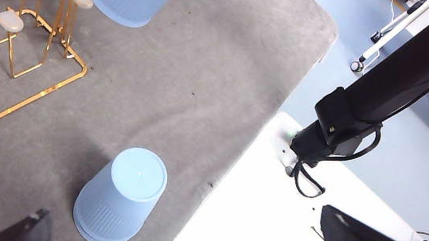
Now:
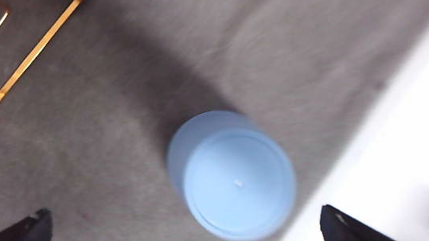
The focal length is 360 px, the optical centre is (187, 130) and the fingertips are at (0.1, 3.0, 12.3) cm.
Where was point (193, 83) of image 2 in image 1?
[102, 159]
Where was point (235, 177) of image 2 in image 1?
[140, 171]
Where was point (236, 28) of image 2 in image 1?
[134, 135]
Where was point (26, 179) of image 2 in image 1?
out of view
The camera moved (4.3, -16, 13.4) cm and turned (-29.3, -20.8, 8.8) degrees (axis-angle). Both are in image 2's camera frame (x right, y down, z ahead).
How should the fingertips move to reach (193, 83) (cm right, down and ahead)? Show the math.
In image 1: (102, 159)
Lens distortion: small
Corrected for the turn = (102, 159) rotated by (29.3, 20.8, -8.8) degrees = (226, -32)
Disparity in y = -32 - 83 = -115 px
Pixels from centre = -32 - 130 = -162 px
Depth = (focal length * move down - pixels from centre * move ahead) / disparity = (360 * (-16) - (-162) * 13.4) / (-115) = (-5760 - (-2170.8)) / (-115) = -3589.2 / (-115) = 31.2 cm
Right of the camera = (x - centre x) * depth / focal length = (193 - 187) * 31.2 / 360 = 0.5 cm
Down from the camera = (y - centre y) * depth / focal length = (83 - 130) * 31.2 / 360 = -4.1 cm
From the fingertips = (right, down, depth) - fingertips = (0.5, -4.1, 31.2) - (0.1, 3.0, 12.3) = (0.4, -7.1, 18.9) cm
Between the fingers? no
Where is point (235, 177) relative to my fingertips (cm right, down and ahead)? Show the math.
In image 1: (140, 171)
Lens distortion: small
Corrected for the turn = (140, 171) rotated by (29.3, 20.8, -8.8) degrees = (269, -28)
Disparity in y = -28 - 177 = -205 px
Pixels from centre = -28 - 130 = -158 px
Depth = (focal length * move down - pixels from centre * move ahead) / disparity = (360 * (-16) - (-158) * 13.4) / (-205) = (-5760 - (-2117.2)) / (-205) = -3642.8 / (-205) = 17.8 cm
Right of the camera = (x - centre x) * depth / focal length = (235 - 187) * 17.8 / 360 = 2.4 cm
Down from the camera = (y - centre y) * depth / focal length = (177 - 130) * 17.8 / 360 = 2.3 cm
From the fingertips = (right, down, depth) - fingertips = (2.4, 2.3, 17.8) - (0.1, 3.0, 12.3) = (2.3, -0.7, 5.5) cm
Between the fingers? no
